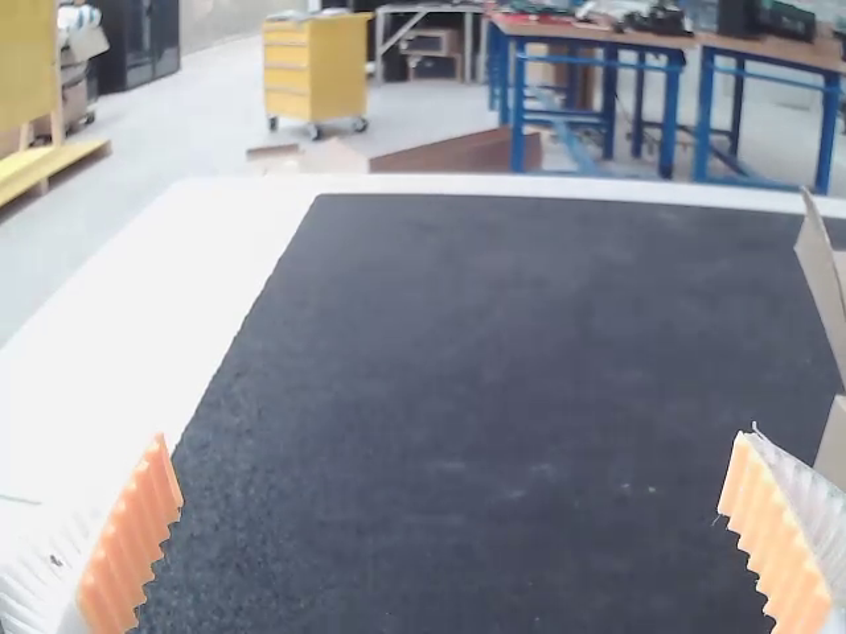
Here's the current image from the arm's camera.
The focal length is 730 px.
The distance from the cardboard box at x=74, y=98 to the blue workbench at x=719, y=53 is 537.9 centimetres.
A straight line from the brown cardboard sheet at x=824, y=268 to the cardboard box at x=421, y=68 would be 740.6 centimetres long.
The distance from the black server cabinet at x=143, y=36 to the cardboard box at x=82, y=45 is 209.9 centimetres.
